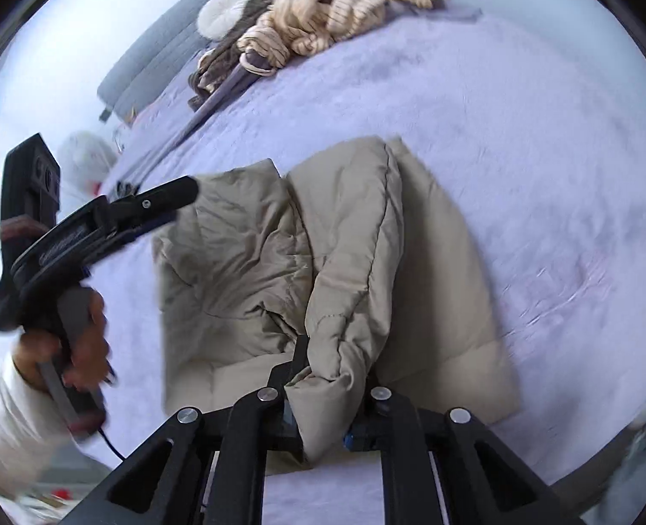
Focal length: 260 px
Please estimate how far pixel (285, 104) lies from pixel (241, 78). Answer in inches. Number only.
10.1

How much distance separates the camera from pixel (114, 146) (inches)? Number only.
61.8

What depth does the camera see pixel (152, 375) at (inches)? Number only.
14.6

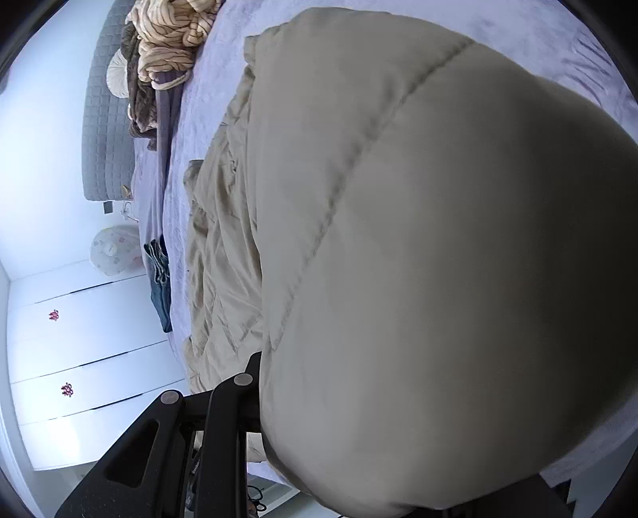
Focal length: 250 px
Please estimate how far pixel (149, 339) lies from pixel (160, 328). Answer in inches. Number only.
6.1

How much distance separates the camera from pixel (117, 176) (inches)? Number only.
48.8

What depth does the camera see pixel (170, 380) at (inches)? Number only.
62.8

